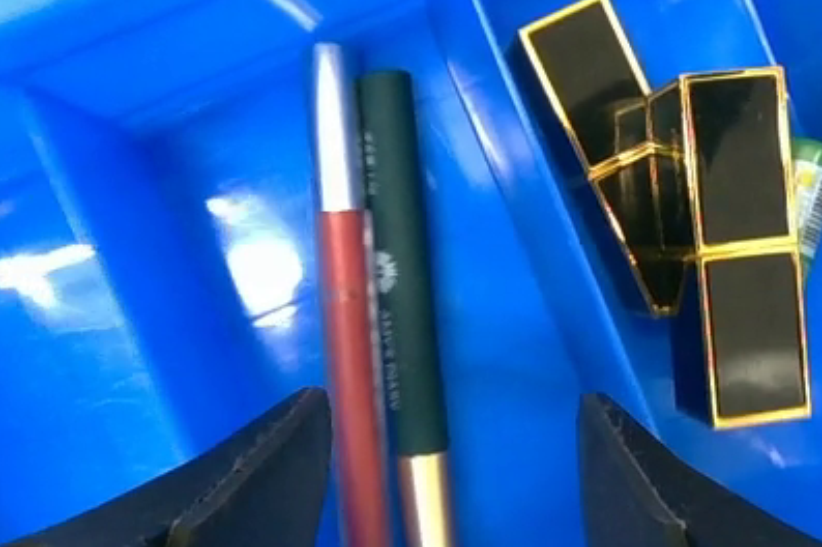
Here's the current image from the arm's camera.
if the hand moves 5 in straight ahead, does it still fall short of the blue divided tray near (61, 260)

Nope

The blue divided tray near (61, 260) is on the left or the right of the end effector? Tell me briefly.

In this image, the blue divided tray near (61, 260) sits on the gripper's left.

